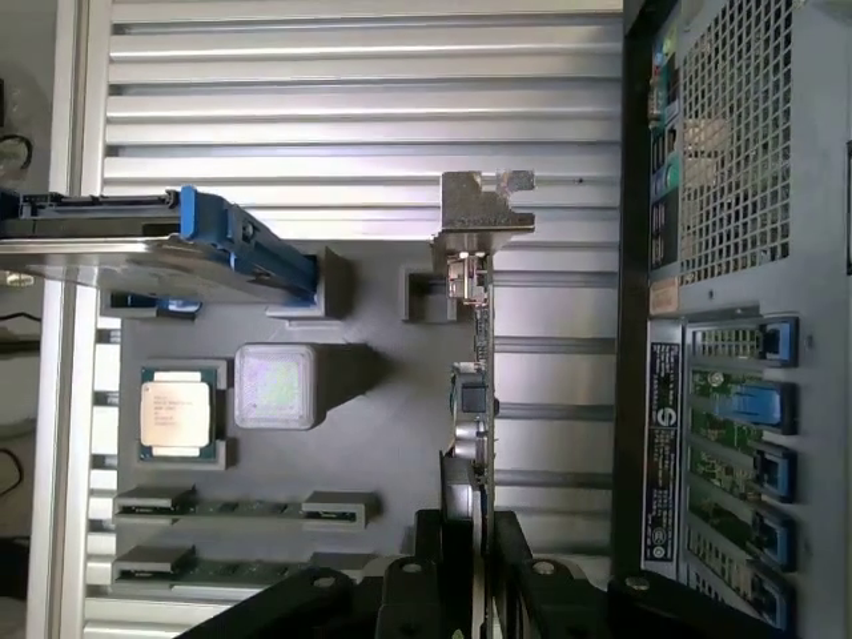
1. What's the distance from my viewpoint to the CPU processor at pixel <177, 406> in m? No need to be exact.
0.30
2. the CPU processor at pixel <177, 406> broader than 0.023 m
yes
